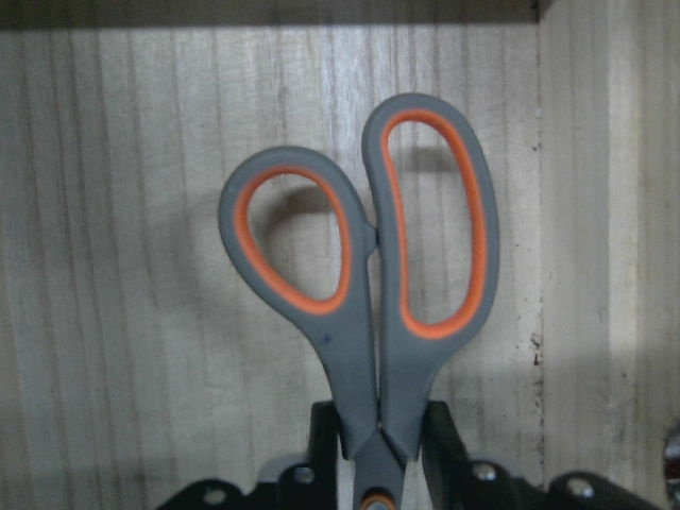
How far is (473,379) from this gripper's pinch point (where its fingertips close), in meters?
0.042

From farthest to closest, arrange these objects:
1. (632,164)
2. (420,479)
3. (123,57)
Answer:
(420,479), (123,57), (632,164)

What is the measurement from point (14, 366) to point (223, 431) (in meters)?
0.072

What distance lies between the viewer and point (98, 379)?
165mm

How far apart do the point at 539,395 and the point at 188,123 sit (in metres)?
0.157

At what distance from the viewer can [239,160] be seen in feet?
0.535

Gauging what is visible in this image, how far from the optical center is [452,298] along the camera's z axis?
175 mm

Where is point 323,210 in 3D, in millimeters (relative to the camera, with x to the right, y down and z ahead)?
(-8, -14, 167)

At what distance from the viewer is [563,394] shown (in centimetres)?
17.0

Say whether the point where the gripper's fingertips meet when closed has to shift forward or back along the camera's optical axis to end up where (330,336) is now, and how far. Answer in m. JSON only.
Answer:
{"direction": "back", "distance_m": 0.020}

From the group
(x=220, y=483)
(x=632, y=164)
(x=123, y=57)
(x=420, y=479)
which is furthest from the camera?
(x=420, y=479)

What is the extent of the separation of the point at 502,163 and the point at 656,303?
0.218ft

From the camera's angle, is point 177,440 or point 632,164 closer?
point 632,164

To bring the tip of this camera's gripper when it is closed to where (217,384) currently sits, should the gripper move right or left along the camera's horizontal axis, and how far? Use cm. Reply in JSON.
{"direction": "left", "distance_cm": 5.5}

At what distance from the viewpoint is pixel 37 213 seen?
159 millimetres

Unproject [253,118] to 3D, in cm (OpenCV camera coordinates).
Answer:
(-3.1, -4.4, 16.2)

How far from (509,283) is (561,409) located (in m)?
0.047

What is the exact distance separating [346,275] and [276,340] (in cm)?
4.4

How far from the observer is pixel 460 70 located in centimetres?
16.7

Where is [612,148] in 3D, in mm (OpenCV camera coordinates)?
(76, -30, 141)

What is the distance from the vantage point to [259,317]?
0.552ft

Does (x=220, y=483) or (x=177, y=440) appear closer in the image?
(x=220, y=483)

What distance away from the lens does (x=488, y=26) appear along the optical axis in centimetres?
16.6

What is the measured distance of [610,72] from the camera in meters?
0.141

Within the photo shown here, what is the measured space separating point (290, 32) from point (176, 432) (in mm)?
140

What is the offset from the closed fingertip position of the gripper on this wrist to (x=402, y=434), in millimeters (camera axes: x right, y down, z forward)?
(5, -8, -18)
